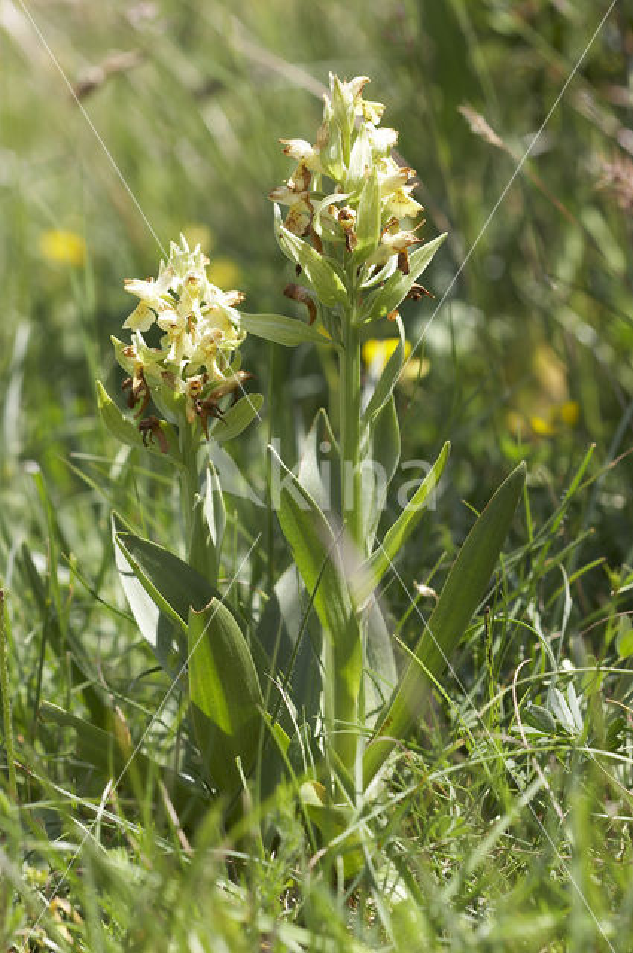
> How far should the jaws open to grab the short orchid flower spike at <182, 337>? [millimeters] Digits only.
34
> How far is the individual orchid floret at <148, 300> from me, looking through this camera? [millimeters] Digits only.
380
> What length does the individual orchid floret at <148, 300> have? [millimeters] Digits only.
18
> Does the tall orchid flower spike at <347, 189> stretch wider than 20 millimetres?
Yes
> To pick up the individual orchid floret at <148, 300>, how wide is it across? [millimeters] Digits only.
12
